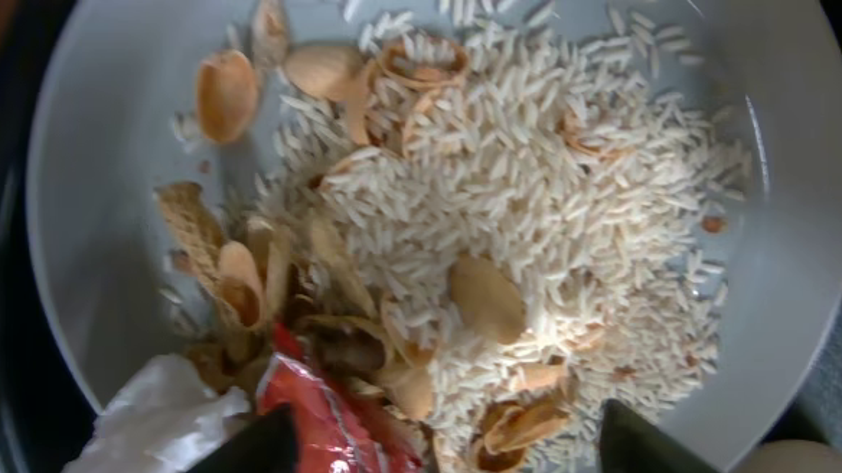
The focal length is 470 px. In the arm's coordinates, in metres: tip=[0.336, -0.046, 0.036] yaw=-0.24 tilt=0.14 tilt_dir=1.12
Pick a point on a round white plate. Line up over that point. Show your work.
Round white plate: pixel (798, 217)
Spot straight below the gripper: (446, 378)
Error right in the image ≈ 0.086 m
Error up in the image ≈ 0.037 m
Image right, in the arm's axes = (cos(yaw), sin(yaw)) = (cos(-0.24), sin(-0.24)) = (0.971, -0.238)
Image up, in the arm's axes = (-sin(yaw), cos(yaw)) = (0.238, 0.971)
Move = error right × image right + error up × image up = 0.086 × (0.971, -0.238) + 0.037 × (0.238, 0.971) = (0.092, 0.015) m
Target = tip + move = (0.336, -0.046) + (0.092, 0.015) = (0.428, -0.031) m
Length of the move = √(0.092² + 0.015²) = 0.093 m
Lined up before the move (within 0.02 m)? 0.093 ≥ 0.02, so no
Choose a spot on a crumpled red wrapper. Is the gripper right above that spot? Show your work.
Crumpled red wrapper: pixel (352, 462)
Spot straight below the gripper: (446, 378)
Error right in the image ≈ -0.020 m
Error up in the image ≈ -0.008 m
Image right, in the arm's axes = (cos(yaw), sin(yaw)) = (cos(-0.24), sin(-0.24)) = (0.971, -0.238)
Image up, in the arm's axes = (-sin(yaw), cos(yaw)) = (0.238, 0.971)
Move = error right × image right + error up × image up = -0.020 × (0.971, -0.238) + (-0.008) × (0.238, 0.971) = (-0.021, -0.003) m
Target = tip + move = (0.336, -0.046) + (-0.021, -0.003) = (0.315, -0.049) m
Length of the move = √((-0.021)² + (-0.003)²) = 0.021 m
Lined up (within 0.02 m)? 0.021 ≥ 0.02, so no
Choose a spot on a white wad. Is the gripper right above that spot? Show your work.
White wad: pixel (150, 434)
Spot straight below the gripper: (446, 378)
Error right in the image ≈ -0.065 m
Error up in the image ≈ -0.005 m
Image right, in the arm's axes = (cos(yaw), sin(yaw)) = (cos(-0.24), sin(-0.24)) = (0.971, -0.238)
Image up, in the arm's axes = (-sin(yaw), cos(yaw)) = (0.238, 0.971)
Move = error right × image right + error up × image up = -0.065 × (0.971, -0.238) + (-0.005) × (0.238, 0.971) = (-0.064, 0.011) m
Target = tip + move = (0.336, -0.046) + (-0.064, 0.011) = (0.272, -0.035) m
Length of the move = √((-0.064)² + 0.011²) = 0.065 m
Lined up (within 0.02 m)? 0.065 ≥ 0.02, so no
